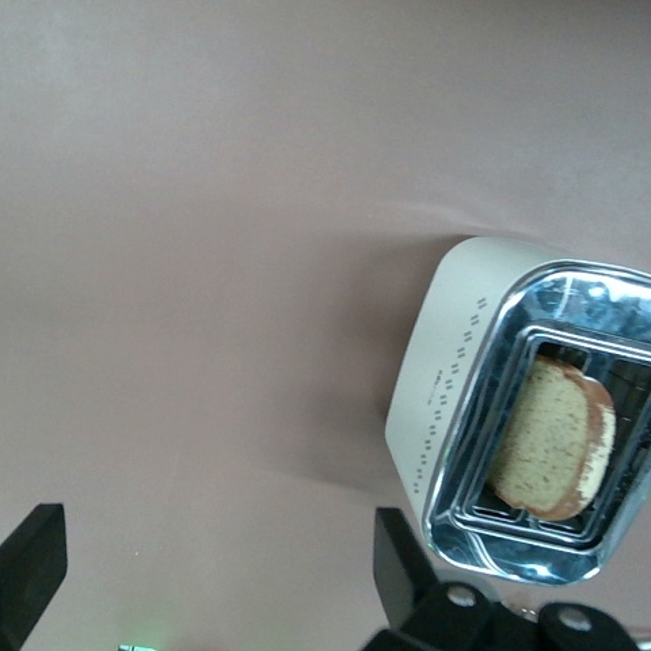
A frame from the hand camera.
I want to know the distance between the gripper fingertips and the toaster at column 507, row 301. (in centimetres)
=> approximately 26.8 centimeters
From the tips of the fingers, how far forward along the approach axis is the bread at column 552, row 453, in centimetres?
=> approximately 18.3 centimeters
does the gripper need to shift right to line up with the bread at column 552, row 453
=> yes
